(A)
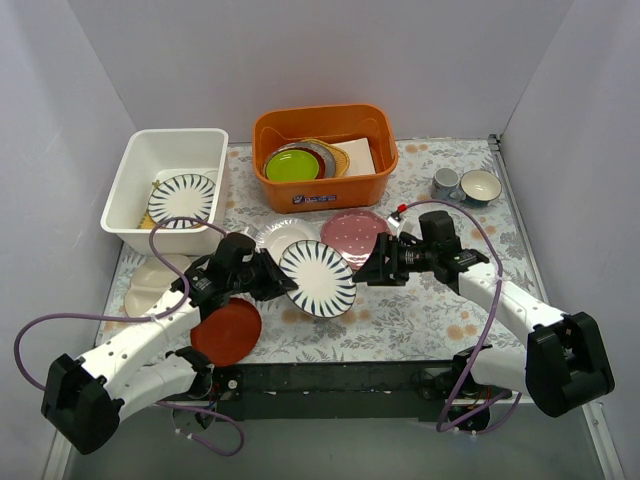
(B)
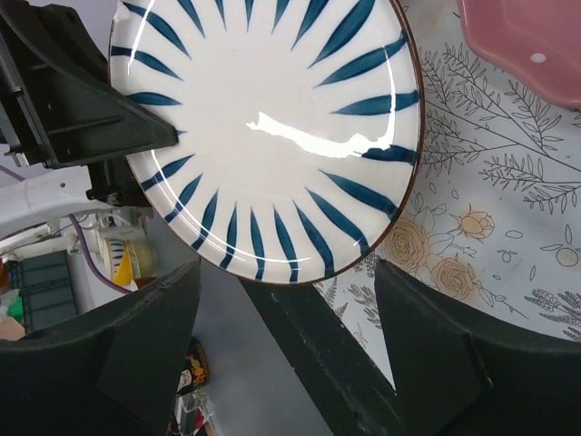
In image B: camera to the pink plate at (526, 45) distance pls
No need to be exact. about 0.16 m
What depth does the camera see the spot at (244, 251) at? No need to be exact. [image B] about 0.23 m
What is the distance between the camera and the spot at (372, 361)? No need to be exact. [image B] about 0.30 m
